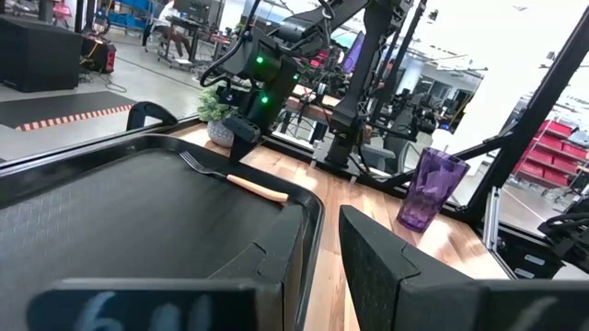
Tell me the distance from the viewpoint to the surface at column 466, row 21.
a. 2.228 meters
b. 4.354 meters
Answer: b
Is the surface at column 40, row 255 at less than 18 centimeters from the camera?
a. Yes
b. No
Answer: b
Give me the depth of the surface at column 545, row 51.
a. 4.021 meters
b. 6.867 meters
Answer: a
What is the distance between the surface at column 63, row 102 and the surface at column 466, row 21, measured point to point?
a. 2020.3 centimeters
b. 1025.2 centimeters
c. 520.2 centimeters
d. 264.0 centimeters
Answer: c
